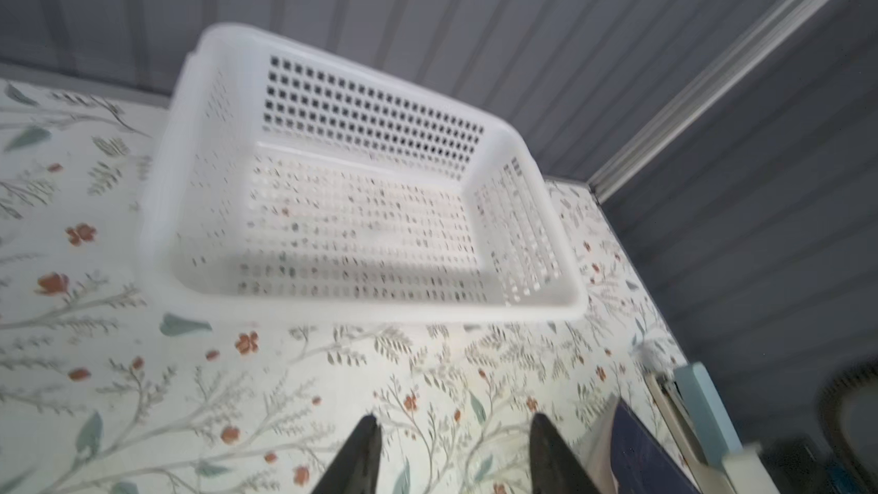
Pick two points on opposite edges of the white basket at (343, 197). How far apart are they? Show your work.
Real size ≈ 34.4 cm
Edge pixels: (153, 167), (548, 195)
Apparent size = sqrt((548 - 153)^2 + (195 - 167)^2) = 396 px
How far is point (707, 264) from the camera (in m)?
0.601
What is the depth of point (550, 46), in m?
0.472
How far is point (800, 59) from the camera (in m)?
0.512
